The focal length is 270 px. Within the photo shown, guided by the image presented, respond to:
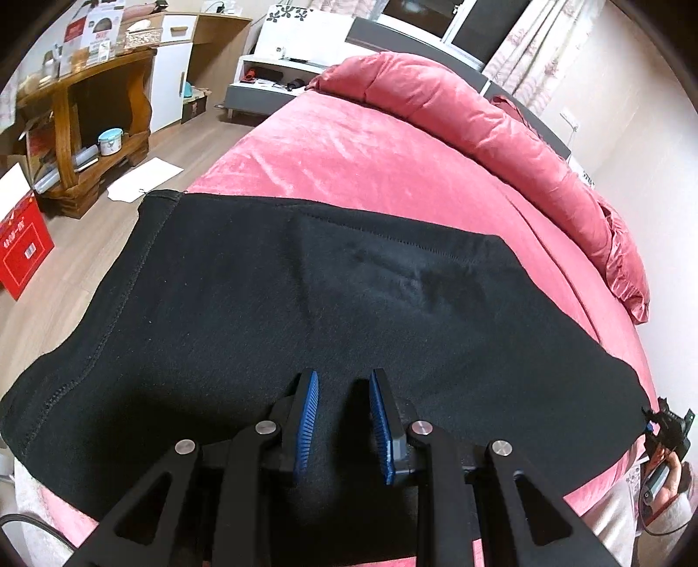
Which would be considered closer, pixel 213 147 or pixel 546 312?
pixel 546 312

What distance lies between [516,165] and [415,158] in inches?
16.07

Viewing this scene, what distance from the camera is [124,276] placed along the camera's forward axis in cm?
11.6

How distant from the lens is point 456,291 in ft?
0.615

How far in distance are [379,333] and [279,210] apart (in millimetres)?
108

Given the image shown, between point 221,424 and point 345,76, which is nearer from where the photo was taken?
point 221,424

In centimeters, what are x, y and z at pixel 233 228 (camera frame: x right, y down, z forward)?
(-6.9, -4.8, 15.5)

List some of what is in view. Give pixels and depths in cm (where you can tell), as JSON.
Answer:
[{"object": "pink bed", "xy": [349, 153], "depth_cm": 31.9}, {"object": "wooden stand", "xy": [87, 131]}, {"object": "nightstand", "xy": [271, 83], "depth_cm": 115.0}, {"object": "rolled pink duvet", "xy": [502, 122], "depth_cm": 50.5}, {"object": "red box", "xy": [24, 249]}]

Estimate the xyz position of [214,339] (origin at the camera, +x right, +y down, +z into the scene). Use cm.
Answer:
(-6.0, 1.6, 11.6)

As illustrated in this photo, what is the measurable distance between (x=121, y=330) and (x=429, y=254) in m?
0.211

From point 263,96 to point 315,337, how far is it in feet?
5.213

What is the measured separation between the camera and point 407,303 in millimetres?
166

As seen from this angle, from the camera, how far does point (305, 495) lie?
0.092 metres

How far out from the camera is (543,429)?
0.140m

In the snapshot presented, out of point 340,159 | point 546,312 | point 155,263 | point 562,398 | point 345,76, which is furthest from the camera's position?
point 345,76

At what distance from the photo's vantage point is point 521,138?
0.511 metres

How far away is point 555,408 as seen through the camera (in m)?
0.152

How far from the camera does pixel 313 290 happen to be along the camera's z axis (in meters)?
0.147
